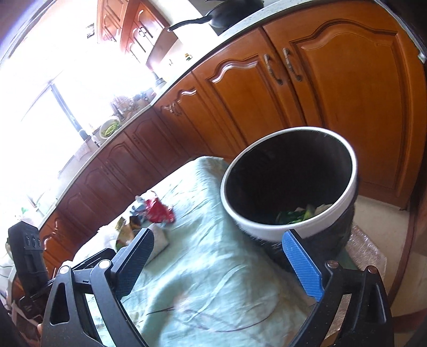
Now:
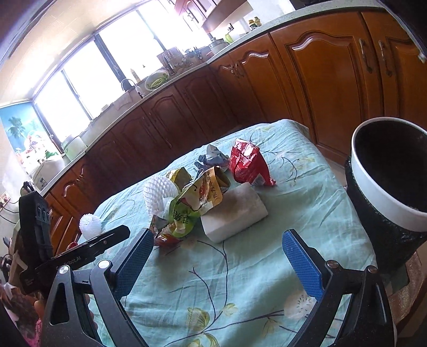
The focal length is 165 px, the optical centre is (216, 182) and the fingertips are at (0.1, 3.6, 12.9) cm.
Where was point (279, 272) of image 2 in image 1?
[169, 281]
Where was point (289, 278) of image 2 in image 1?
[174, 284]
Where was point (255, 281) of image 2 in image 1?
[158, 288]
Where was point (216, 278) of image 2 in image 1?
[141, 289]
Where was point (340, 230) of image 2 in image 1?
[209, 249]
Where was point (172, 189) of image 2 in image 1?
[115, 234]
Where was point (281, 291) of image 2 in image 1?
[170, 293]
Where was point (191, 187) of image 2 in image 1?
[120, 232]
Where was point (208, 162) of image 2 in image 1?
[137, 210]
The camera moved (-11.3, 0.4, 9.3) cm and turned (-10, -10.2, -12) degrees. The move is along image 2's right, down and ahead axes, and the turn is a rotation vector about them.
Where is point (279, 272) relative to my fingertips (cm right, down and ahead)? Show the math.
Match in image 1: (169, 281)
Lens distortion: too large to triangulate
Estimated depth ≈ 13.1 cm
Right of the camera ≈ 5.9 cm
Down from the camera ≈ 8.4 cm
Offset = (right, down, depth) − fingertips = (5.9, 8.4, 13.1) − (0.1, 3.6, 12.9) = (5.8, 4.8, 0.2) cm
Between the fingers? no
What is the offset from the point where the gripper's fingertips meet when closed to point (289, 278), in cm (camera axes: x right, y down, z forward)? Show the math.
Match in image 1: (174, 284)
Lens distortion: too large to triangulate
Estimated depth ≈ 12.1 cm
Right of the camera ≈ 6.7 cm
Down from the camera ≈ 8.8 cm
Offset = (right, down, depth) − fingertips = (6.7, 8.8, 12.1) − (0.1, 3.6, 12.9) = (6.6, 5.2, -0.8) cm
Between the fingers? no
